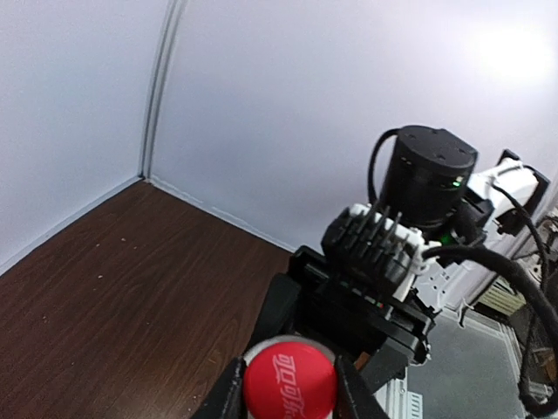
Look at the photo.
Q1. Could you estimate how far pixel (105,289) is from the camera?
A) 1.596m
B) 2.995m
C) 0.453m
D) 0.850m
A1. C)

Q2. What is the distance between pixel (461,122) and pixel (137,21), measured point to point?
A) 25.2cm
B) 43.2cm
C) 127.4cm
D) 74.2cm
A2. D)

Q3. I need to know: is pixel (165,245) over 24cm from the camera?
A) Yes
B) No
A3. A)

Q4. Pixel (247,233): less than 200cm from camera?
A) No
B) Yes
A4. B)

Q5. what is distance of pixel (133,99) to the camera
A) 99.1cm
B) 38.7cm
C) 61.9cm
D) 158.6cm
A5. C)

